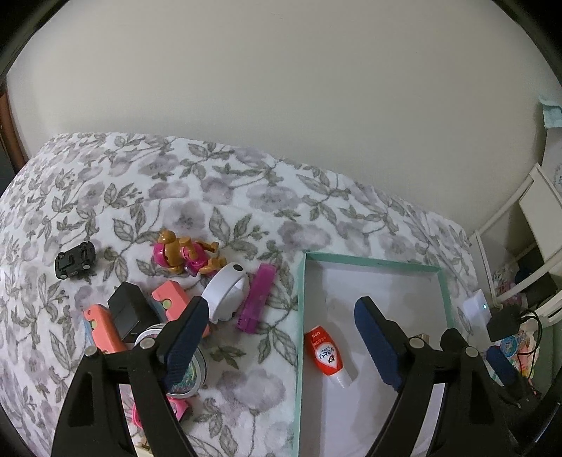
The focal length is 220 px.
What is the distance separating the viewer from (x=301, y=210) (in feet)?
1.024

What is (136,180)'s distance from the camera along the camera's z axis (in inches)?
11.42

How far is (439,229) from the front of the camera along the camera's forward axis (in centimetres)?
36.5

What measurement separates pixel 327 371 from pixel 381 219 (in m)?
0.258

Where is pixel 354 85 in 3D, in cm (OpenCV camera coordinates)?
(11.8, -24.6, 26.0)

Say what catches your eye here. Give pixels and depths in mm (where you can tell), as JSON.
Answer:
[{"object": "black toy car", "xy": [74, 261]}, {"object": "white ring", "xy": [225, 290]}, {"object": "shallow teal-rimmed box", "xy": [372, 262], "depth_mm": 255}, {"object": "round tin", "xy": [186, 380]}, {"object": "purple case", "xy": [255, 298], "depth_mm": 223}, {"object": "red-and-white glue bottle", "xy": [325, 353], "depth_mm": 188}]

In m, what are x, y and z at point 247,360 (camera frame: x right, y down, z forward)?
(-0.033, 0.119, 0.193)

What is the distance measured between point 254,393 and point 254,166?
0.326 meters

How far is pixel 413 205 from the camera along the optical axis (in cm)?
38.2

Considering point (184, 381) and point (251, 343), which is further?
point (251, 343)

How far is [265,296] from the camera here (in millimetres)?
228

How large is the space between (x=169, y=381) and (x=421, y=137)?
1.456 feet

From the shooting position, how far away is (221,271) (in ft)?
0.636

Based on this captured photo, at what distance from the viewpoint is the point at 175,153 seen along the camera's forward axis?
1.106ft

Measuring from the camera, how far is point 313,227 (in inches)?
11.68

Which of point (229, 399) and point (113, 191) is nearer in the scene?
point (229, 399)

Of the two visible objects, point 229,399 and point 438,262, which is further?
point 438,262

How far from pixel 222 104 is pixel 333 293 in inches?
14.13
